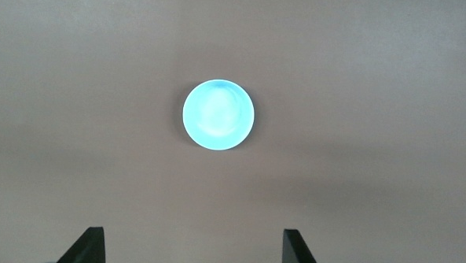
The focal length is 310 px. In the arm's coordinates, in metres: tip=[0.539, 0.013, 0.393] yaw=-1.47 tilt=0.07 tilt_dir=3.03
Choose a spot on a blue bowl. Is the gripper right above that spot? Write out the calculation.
Blue bowl: at (218, 110)
Going straight down, the gripper lands at: (211, 119)
Error right in the image ≈ 0.013 m
Error up in the image ≈ 0.016 m
Image right, in the arm's axes = (cos(yaw), sin(yaw)) = (cos(-1.47), sin(-1.47)) = (0.101, -0.995)
Image up, in the arm's axes = (-sin(yaw), cos(yaw)) = (0.995, 0.101)
Move = error right × image right + error up × image up = 0.013 × (0.101, -0.995) + 0.016 × (0.995, 0.101) = (0.017, -0.011) m
Goal = tip + move = (0.539, 0.013) + (0.017, -0.011) = (0.556, 0.002) m
Length of the move = √(0.017² + (-0.011)²) = 0.02025 m
Lined up (within 0.02 m)? 0.02025 ≥ 0.02, so no
